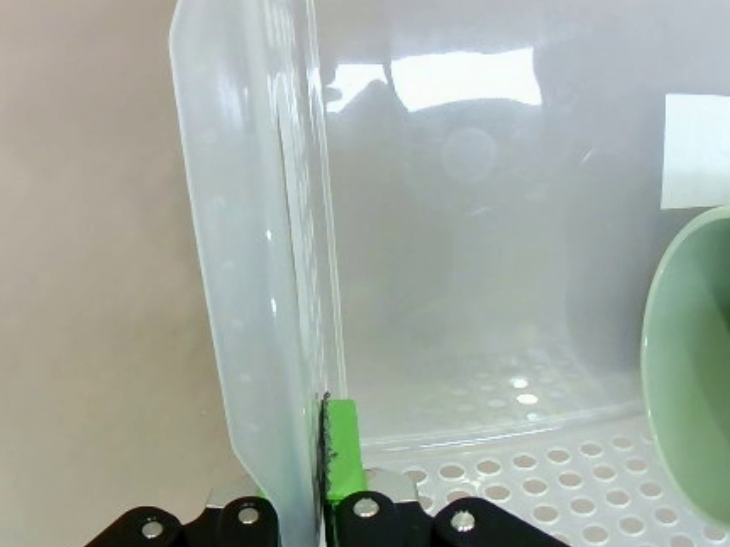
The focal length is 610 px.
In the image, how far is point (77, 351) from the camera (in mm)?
202

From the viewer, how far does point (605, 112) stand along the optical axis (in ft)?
0.612

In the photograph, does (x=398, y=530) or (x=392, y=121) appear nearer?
(x=398, y=530)

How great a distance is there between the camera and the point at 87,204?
18.3 cm

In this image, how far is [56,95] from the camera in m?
0.170

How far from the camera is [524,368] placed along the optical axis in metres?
0.219

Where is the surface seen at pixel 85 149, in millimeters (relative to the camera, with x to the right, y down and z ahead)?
(-87, -39, 177)

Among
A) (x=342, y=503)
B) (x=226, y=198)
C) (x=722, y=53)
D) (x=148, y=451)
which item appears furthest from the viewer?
(x=148, y=451)

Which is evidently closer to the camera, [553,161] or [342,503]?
[342,503]

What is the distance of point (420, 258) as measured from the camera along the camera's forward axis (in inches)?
7.97

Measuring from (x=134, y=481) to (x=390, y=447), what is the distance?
10.2 centimetres

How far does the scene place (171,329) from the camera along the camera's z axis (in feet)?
0.653

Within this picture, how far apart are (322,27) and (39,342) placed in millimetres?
148

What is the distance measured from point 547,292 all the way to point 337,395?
8.3 cm

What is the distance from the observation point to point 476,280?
0.676ft

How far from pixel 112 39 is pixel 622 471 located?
0.752 feet

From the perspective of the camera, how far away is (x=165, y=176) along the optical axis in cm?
18.0

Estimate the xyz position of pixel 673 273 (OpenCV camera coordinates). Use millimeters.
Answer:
(108, 1, 197)

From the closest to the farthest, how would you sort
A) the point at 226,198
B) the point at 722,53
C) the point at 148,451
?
1. the point at 226,198
2. the point at 722,53
3. the point at 148,451

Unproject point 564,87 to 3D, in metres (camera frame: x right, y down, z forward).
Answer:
(0.065, -0.058, 0.183)

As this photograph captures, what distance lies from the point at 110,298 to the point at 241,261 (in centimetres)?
12.9

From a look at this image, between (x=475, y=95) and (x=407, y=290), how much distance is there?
2.67 inches
